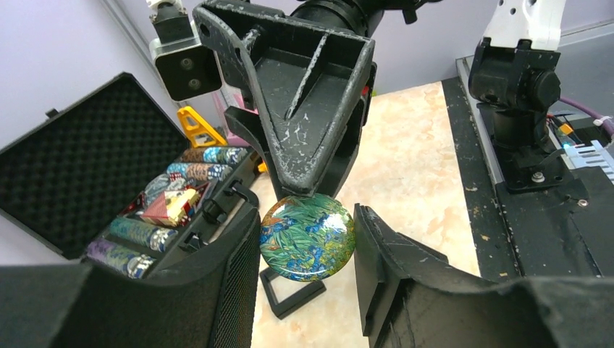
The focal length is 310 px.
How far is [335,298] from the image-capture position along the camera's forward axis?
38.0 cm

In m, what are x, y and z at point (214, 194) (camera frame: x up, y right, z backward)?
(-0.036, -0.171, -0.551)

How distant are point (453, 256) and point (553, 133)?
0.813 feet

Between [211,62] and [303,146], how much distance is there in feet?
0.452

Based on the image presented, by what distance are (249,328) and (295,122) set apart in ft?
0.274

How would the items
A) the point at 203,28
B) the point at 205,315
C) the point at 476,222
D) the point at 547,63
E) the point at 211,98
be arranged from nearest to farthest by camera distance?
the point at 205,315 < the point at 203,28 < the point at 547,63 < the point at 476,222 < the point at 211,98

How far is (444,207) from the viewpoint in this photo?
1.376 ft

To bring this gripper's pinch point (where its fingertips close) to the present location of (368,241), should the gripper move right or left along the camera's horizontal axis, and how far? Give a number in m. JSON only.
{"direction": "right", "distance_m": 0.020}

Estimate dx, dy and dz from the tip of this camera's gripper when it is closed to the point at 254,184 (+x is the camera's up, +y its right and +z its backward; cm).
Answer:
(-0.1, -11.5, -47.6)

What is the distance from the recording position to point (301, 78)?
15.6cm

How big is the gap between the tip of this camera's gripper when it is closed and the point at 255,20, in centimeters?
10.4

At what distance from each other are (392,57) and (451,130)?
268 millimetres

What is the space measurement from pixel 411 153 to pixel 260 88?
1.391 feet

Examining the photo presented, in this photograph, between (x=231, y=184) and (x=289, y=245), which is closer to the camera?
(x=289, y=245)

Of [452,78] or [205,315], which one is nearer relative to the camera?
[205,315]

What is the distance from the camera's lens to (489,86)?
37.6 cm

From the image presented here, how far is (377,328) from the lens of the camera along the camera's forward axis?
10.1 cm

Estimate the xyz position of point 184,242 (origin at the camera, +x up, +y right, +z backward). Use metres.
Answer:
(-0.108, -0.202, -0.493)

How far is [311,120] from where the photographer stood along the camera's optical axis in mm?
140

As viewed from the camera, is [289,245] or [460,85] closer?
[289,245]

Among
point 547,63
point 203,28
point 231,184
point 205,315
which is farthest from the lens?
point 231,184

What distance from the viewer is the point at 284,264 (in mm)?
130

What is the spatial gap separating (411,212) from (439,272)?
0.376m

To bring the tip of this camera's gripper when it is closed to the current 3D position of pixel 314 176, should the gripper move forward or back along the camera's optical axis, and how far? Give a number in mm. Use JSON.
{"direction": "back", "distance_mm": 26}

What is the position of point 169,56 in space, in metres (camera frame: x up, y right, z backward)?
(0.079, -0.096, -0.211)

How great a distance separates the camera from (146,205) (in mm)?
590

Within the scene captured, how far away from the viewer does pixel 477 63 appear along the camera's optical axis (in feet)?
1.253
